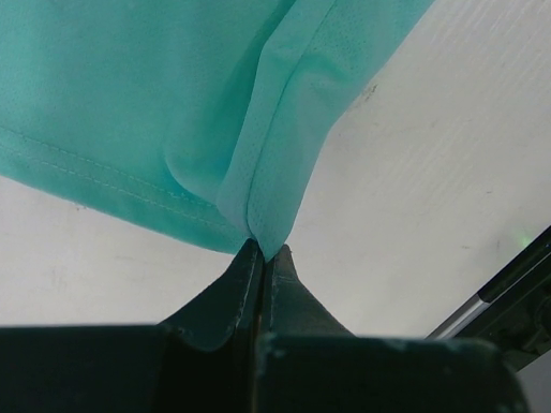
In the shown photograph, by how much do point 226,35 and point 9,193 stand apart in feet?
0.39

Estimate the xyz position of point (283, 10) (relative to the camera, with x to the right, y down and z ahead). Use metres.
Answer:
(0.003, -0.067, 0.143)

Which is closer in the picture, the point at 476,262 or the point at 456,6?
the point at 456,6

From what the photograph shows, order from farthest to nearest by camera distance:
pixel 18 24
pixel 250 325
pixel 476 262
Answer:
pixel 476 262
pixel 18 24
pixel 250 325

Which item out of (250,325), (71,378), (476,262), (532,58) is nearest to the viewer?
(71,378)

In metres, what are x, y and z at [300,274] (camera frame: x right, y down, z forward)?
(0.014, 0.037, 0.231)

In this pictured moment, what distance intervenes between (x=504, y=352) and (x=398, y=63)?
9.54 inches

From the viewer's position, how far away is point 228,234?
0.663 ft

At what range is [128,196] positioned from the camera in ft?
0.61

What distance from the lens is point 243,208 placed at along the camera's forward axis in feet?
0.49

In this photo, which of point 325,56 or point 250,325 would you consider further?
point 325,56

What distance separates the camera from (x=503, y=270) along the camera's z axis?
0.24 metres

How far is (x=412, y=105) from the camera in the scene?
169 millimetres

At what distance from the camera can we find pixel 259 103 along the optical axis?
0.15m

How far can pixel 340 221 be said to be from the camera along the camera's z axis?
0.21 m

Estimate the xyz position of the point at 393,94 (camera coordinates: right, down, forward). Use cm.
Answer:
(4.7, -4.4, 16.6)

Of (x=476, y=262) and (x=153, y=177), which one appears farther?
(x=476, y=262)

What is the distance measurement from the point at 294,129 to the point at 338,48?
31mm

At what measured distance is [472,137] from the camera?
18.2cm

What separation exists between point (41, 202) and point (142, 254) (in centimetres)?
5.2

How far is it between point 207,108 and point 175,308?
128 millimetres

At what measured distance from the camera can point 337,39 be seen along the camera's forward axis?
0.14 m

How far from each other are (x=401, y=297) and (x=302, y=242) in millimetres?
81
